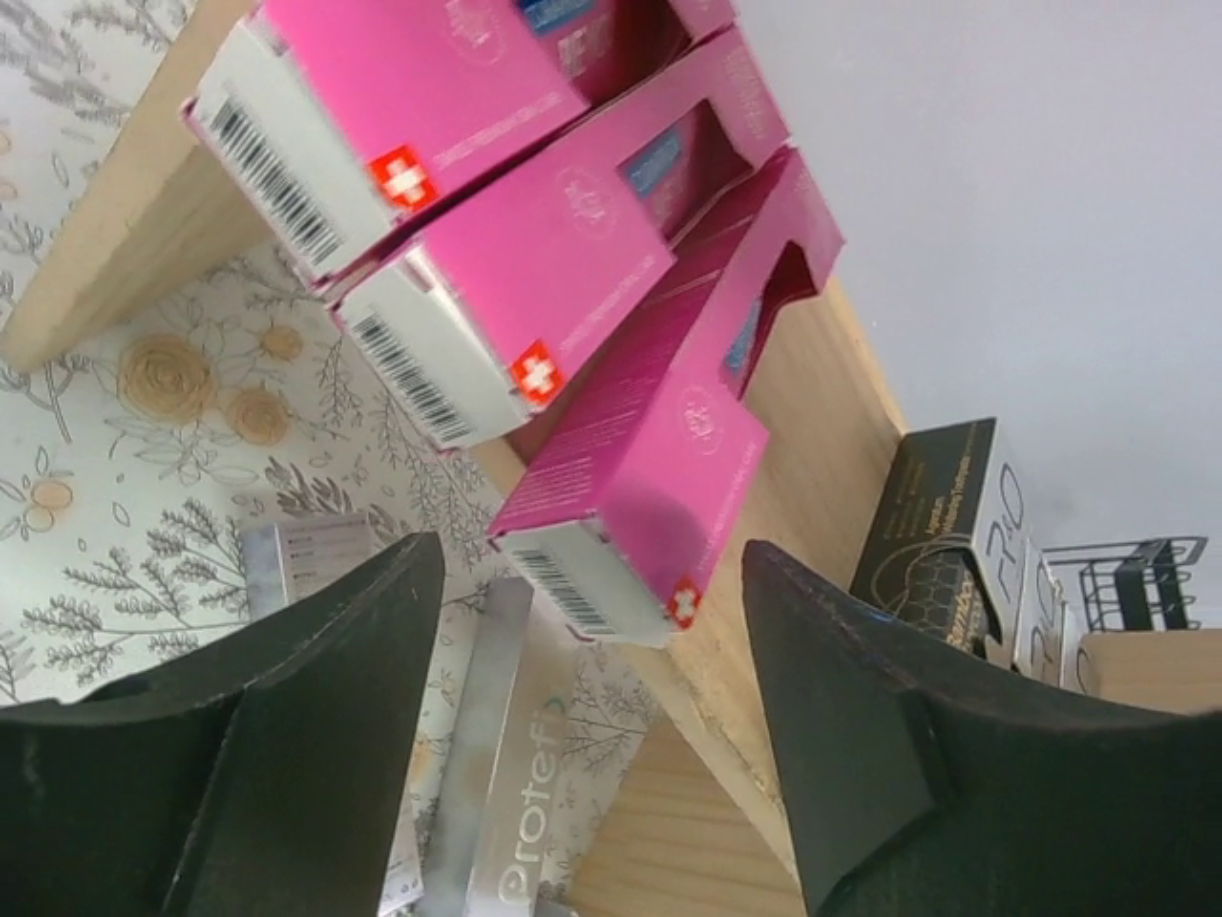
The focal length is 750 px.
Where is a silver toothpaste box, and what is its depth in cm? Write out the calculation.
Pixel: (506, 753)
Edge pixels: (453, 744), (560, 765)
Span in pixels = sqrt((560 - 453)^2 + (765 - 744)^2) = 109 px
Real span ≈ 5.6 cm
Distance from the camera = focal length * real span / span in pixels = 750 * 5.6 / 109 = 38.5 cm
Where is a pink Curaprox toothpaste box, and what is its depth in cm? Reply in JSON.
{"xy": [617, 520], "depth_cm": 13.9}
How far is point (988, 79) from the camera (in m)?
0.41
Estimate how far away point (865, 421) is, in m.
0.31
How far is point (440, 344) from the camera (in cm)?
12.7
